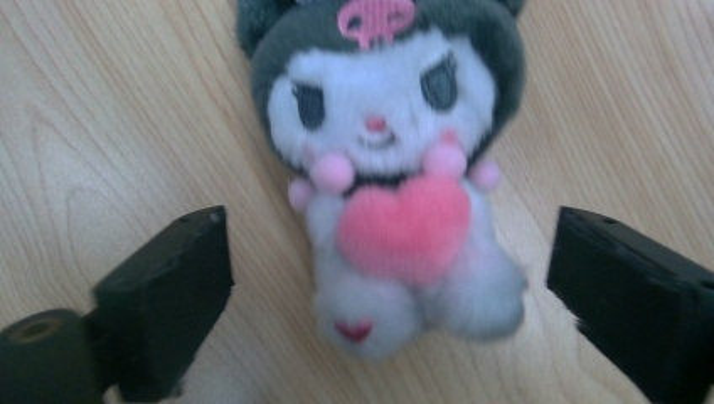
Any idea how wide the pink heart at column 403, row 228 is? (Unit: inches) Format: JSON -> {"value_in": 1.0}
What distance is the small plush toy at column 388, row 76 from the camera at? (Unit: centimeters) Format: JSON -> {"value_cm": 8.9}
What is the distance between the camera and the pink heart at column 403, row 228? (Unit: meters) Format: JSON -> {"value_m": 0.080}
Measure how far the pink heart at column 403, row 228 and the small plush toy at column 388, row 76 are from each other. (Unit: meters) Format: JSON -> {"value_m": 0.037}
